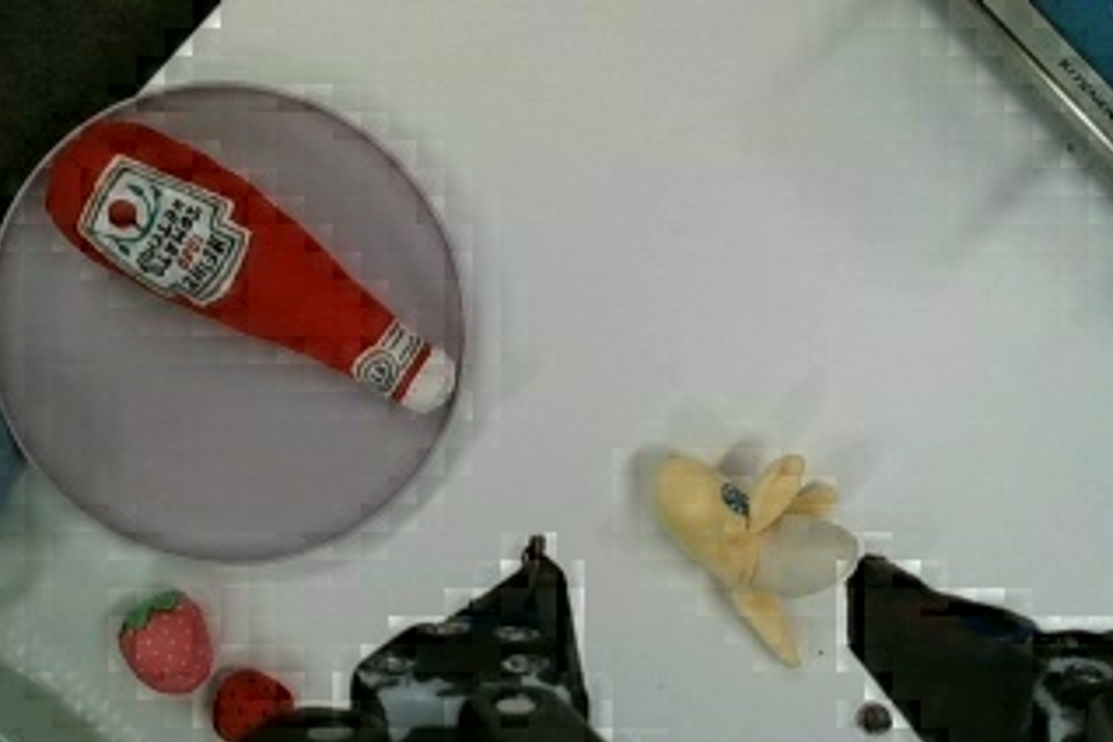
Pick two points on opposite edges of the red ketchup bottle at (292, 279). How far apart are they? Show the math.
Physical size ~ 22.1 cm
Edge pixels: (54, 161), (449, 358)
Size in the image = sqrt((449 - 54)**2 + (358 - 161)**2) = 441 px
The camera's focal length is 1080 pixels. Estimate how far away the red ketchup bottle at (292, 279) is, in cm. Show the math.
Distance from the camera = focal length * physical size / size in the image = 1080 * 22.1 / 441 = 54.1 cm
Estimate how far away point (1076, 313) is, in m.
0.611
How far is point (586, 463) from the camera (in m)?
0.600
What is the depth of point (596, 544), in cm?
60.1
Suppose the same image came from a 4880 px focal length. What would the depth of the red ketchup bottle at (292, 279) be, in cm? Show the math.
Distance from the camera = focal length * physical size / size in the image = 4880 * 22.1 / 441 = 244.6 cm
